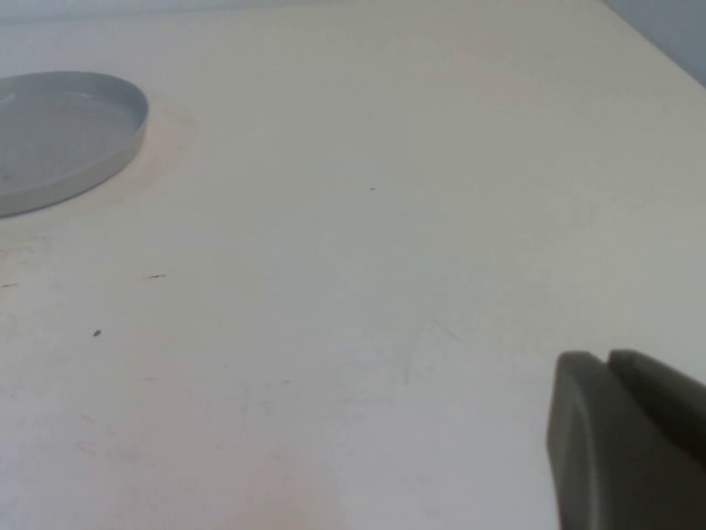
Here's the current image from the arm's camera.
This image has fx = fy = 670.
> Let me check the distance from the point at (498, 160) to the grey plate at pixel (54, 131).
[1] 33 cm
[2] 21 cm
[1]
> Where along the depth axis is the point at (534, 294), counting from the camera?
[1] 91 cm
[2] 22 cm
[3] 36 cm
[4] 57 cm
[3]
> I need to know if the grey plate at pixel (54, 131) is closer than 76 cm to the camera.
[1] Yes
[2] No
[1]
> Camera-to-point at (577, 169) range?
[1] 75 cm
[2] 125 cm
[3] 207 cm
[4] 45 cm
[4]
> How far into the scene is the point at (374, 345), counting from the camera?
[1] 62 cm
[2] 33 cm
[2]
